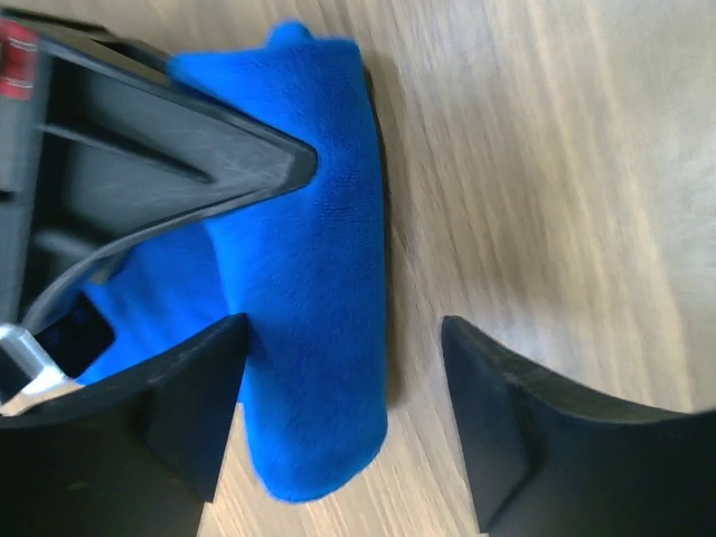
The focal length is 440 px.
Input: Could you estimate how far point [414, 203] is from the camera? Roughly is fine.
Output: Approx. 17 cm.
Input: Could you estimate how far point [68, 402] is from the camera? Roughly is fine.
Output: Approx. 8 cm.
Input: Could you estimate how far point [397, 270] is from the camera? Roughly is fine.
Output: Approx. 18 cm.
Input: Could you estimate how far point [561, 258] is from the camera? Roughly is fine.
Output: Approx. 15 cm.
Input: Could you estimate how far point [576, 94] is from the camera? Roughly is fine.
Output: Approx. 13 cm.
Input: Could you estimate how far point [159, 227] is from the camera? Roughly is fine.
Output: Approx. 14 cm.
